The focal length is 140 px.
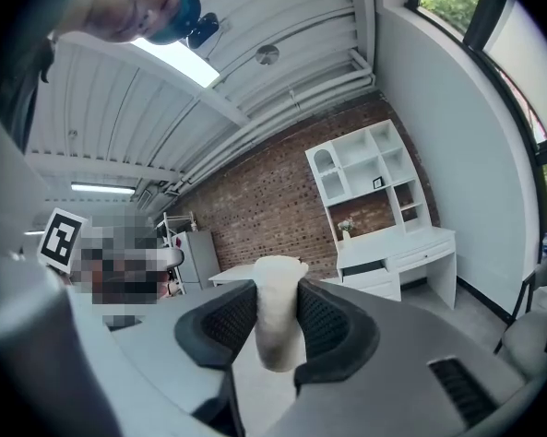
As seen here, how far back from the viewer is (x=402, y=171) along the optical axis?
1075 mm

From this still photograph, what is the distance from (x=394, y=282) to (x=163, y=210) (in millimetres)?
4659

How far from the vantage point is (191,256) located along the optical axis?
6.495 feet

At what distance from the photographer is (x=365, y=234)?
1.362m

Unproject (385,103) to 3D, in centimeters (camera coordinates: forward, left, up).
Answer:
(113.1, -143.1, 145.9)

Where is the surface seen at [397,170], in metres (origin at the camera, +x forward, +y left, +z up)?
(1.140, -1.341, 0.509)

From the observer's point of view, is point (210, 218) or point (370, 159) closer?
point (370, 159)

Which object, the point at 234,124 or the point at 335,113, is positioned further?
the point at 234,124

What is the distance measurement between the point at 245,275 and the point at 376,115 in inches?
101.23

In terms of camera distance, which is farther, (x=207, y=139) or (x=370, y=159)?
(x=207, y=139)

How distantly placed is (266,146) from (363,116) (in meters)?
1.427

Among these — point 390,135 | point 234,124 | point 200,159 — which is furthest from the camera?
point 200,159

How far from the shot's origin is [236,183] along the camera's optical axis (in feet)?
7.286

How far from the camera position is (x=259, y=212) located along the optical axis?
2045mm

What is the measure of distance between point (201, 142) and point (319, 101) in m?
1.924

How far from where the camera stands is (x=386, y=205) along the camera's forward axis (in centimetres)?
128.9

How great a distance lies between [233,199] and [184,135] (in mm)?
1303

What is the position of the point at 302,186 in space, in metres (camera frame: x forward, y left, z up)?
(1.737, -0.369, 0.411)

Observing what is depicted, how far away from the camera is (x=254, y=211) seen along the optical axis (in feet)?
6.845

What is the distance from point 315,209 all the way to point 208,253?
6.299ft

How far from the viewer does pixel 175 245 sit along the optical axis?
7.020 feet

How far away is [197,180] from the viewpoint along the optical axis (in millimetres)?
2422

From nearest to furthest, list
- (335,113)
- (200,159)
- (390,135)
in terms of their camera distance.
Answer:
(390,135)
(335,113)
(200,159)
